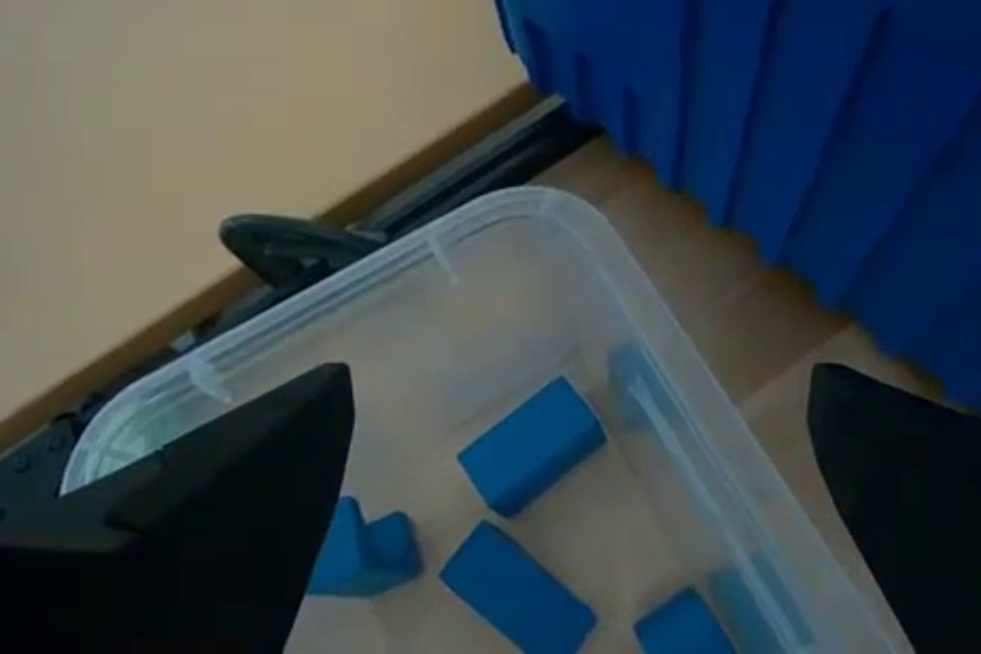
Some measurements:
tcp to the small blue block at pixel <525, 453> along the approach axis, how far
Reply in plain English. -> To be level with the small blue block at pixel <525, 453>, the gripper must still advance 6.3 in.
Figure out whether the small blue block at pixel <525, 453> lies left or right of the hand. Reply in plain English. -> To center on the small blue block at pixel <525, 453>, the arm must translate left.
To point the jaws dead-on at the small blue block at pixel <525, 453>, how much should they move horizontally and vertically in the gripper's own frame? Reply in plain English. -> Aligning the claw with the small blue block at pixel <525, 453> in gripper coordinates takes 0.5 in left and 4.7 in down.
